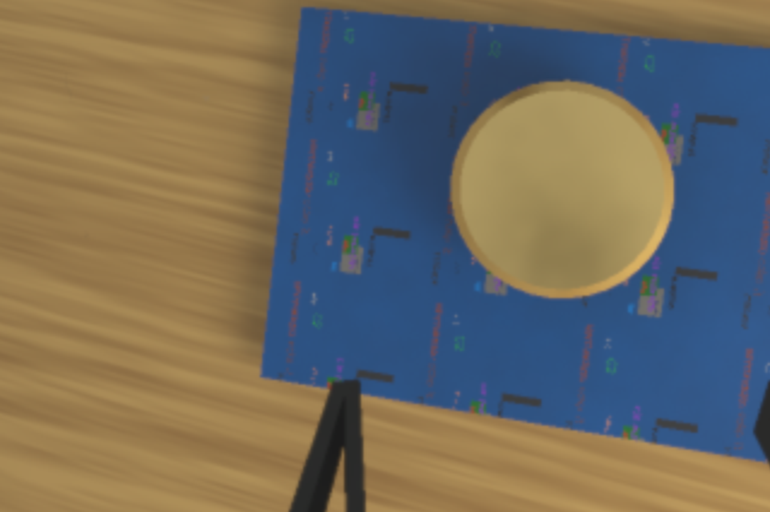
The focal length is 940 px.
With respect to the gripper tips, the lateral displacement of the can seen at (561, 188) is 62 mm to the right.
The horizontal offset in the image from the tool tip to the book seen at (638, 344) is 101 mm to the right.
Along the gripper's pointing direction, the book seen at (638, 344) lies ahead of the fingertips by 222 mm.
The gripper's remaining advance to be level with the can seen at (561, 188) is 230 mm.
